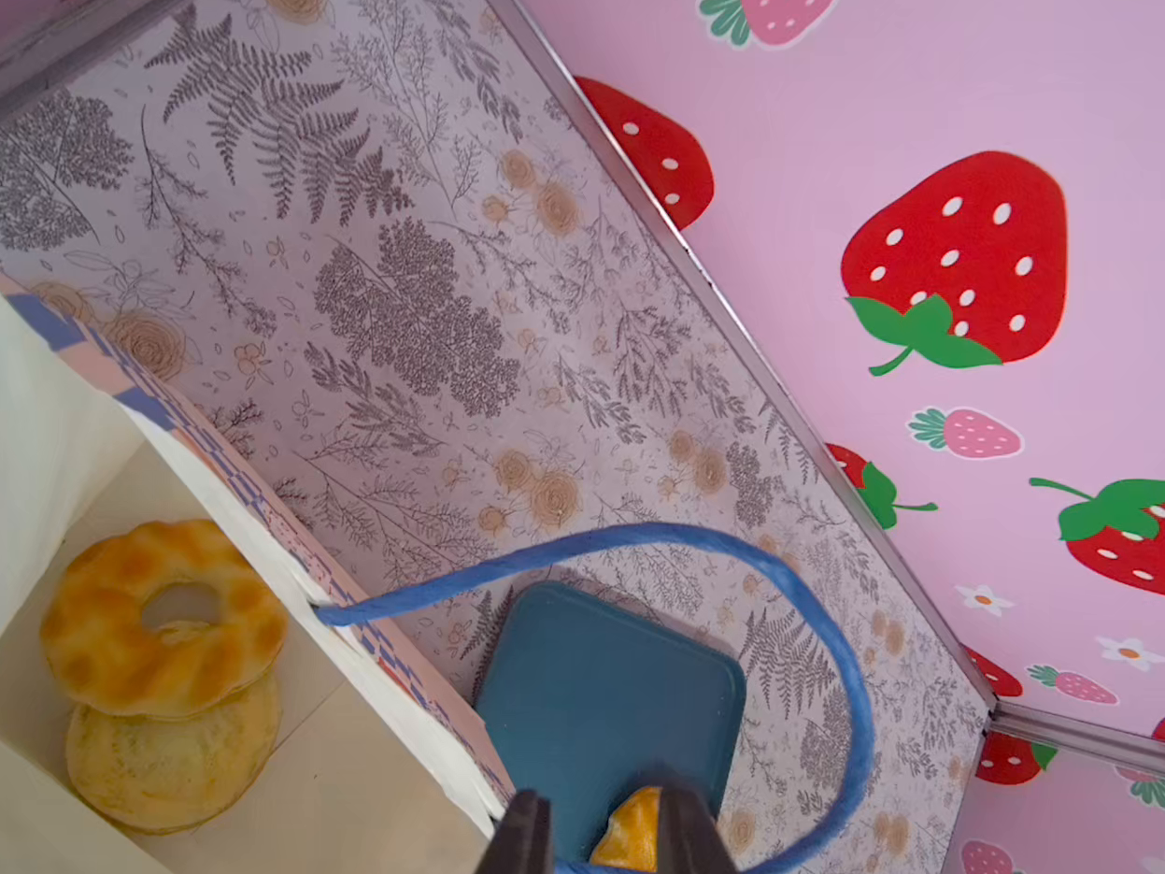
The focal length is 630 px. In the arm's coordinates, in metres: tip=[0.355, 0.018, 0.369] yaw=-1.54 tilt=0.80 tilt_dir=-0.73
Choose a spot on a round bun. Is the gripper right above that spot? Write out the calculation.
Round bun: pixel (169, 771)
Where the gripper would land: (279, 587)
Gap right in the image: about -0.052 m
Gap up in the image: about -0.071 m
Image right, in the arm's axes = (cos(yaw), sin(yaw)) = (cos(-1.54), sin(-1.54)) = (0.031, -1.000)
Image up, in the arm's axes = (-sin(yaw), cos(yaw)) = (1.000, 0.031)
Move = gap right * image right + gap up * image up = -0.052 * (0.031, -1.000) + (-0.071) * (1.000, 0.031) = (-0.073, 0.050) m
Goal = tip + move = (0.355, 0.018) + (-0.073, 0.050) = (0.282, 0.068) m
Distance to move = sqrt((-0.073)^2 + 0.050^2) = 0.088 m
Lined up (within 0.02 m)? 0.088 >= 0.02, so no
